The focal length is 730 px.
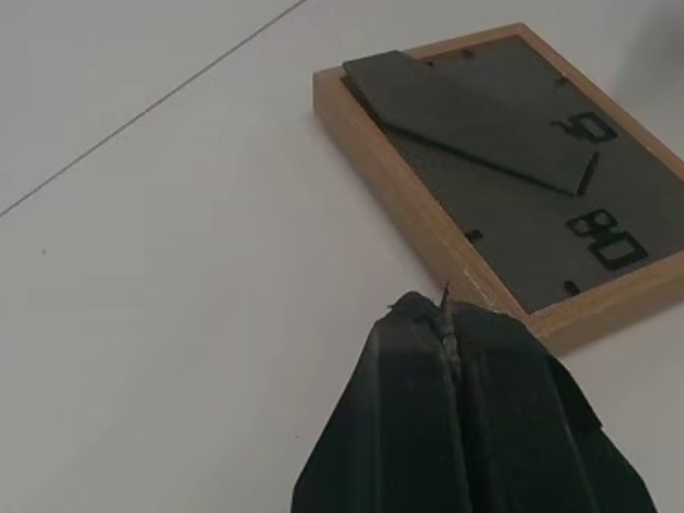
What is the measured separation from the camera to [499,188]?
0.27 meters

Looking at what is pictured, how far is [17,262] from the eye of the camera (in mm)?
271

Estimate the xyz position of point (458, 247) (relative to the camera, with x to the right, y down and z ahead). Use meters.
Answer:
(0.040, -0.003, 0.248)

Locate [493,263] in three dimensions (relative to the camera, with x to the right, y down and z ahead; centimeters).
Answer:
(5.1, 0.3, 24.2)

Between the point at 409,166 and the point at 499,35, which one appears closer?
the point at 409,166

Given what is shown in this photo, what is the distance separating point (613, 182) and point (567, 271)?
0.06m

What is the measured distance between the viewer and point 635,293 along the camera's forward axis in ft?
0.78

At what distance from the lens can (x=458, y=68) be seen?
1.083 feet

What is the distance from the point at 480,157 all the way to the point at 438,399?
220 mm

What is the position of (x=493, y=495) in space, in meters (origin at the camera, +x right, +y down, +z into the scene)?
(0.013, 0.020, 0.060)

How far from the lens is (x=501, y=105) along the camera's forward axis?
30.7cm

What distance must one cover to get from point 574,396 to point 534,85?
273 millimetres

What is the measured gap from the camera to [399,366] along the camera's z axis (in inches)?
2.94

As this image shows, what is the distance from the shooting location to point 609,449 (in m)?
0.07

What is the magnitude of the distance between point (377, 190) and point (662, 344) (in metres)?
0.12

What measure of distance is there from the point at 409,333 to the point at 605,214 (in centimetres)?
20.6

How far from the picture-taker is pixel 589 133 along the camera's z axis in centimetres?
30.0

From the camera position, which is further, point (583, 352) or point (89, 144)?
point (89, 144)

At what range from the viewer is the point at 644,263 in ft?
0.81

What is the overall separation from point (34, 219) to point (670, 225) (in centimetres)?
24.2
